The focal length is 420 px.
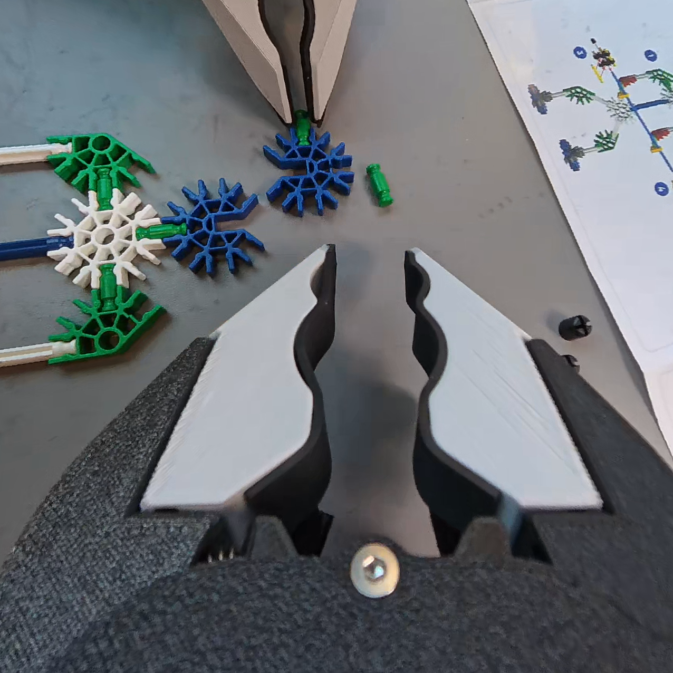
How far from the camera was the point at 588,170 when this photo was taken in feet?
0.576

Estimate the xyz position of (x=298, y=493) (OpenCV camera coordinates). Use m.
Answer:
(-0.006, 0.026, 0.075)

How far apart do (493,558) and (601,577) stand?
14mm

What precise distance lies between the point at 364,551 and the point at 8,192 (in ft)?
0.601

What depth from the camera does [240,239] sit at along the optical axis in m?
0.161

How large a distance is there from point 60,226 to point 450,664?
180 mm

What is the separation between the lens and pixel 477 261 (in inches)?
6.60

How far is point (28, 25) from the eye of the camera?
0.177m

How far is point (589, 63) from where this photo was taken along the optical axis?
18.5 cm

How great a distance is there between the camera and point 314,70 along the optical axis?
0.493ft

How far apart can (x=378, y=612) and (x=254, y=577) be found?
0.050 ft

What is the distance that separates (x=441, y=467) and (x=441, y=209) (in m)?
0.128

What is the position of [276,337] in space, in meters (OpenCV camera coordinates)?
(-0.013, 0.000, 0.098)

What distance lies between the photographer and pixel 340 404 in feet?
0.516

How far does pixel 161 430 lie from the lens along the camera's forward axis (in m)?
0.079

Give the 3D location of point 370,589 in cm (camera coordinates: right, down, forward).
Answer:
(0.5, 3.0, 5.5)

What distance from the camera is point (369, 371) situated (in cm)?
15.9
